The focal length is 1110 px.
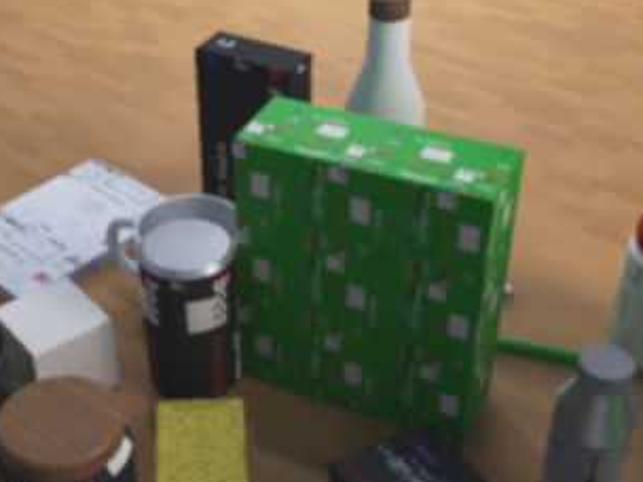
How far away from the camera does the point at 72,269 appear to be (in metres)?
0.890

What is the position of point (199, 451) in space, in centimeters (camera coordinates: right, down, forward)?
(-7.9, 13.6, 71.4)

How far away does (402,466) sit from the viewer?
2.335ft

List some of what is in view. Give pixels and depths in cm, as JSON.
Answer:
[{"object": "block", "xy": [60, 335], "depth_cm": 75.1}, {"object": "bottle", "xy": [589, 438], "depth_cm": 67.2}]

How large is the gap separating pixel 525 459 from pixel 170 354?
247 mm

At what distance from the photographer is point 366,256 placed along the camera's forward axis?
70.2 centimetres

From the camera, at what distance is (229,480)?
27.34 inches

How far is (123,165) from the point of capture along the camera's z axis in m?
1.043

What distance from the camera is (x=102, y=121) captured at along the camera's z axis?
1109mm

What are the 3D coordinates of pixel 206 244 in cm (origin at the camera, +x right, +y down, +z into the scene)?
(-7.7, 0.2, 74.0)

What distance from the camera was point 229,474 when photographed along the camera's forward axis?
0.699 meters

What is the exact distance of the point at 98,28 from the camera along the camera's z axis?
50.47 inches
